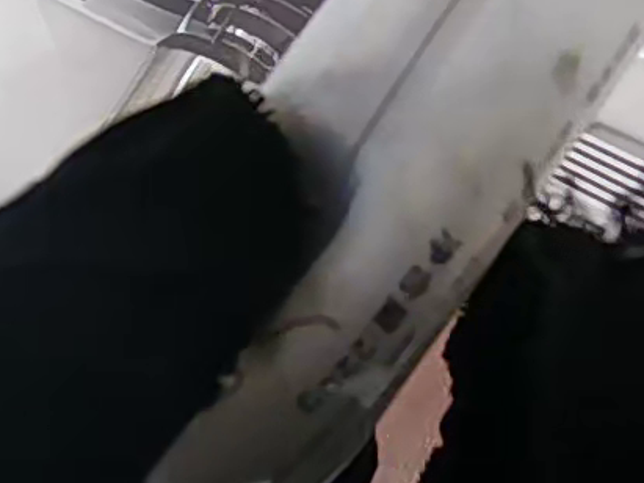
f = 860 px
Question: What's the camera's distance to the surface at (243, 71)?
1. 67.1 cm
2. 595.2 cm
3. 287.5 cm
4. 138.8 cm
Answer: 1. 67.1 cm

Question: In this picture, how far from the camera is the surface at (340, 124)?
1. 9.2 cm
2. 4.3 cm
3. 2.0 cm
Answer: 1. 9.2 cm

Question: I need the actual distance from the surface at (428, 176) to the surface at (383, 305), not the on-screen one.
Answer: 1.5 cm.

Question: Which of the surface at (61, 14) and the surface at (367, 243) is at the front, depth-wise?
1. the surface at (61, 14)
2. the surface at (367, 243)
Answer: 2. the surface at (367, 243)

Question: Estimate the true distance between the surface at (61, 14) and the surface at (243, 71).
1. 27.3 cm
2. 15.6 cm
3. 8.9 cm
Answer: 1. 27.3 cm

Question: i need the depth for the surface at (383, 305)
1. 9.1 cm
2. 1.9 cm
3. 4.2 cm
Answer: 1. 9.1 cm

Question: Guess how far the surface at (481, 38) is from the lens.
1. 9.3 cm
2. 2.1 cm
3. 1.0 cm
4. 4.4 cm
Answer: 1. 9.3 cm

Question: camera to the surface at (428, 176) distance pls
1. 2.0 cm
2. 0.9 cm
3. 4.2 cm
4. 9.2 cm
Answer: 4. 9.2 cm

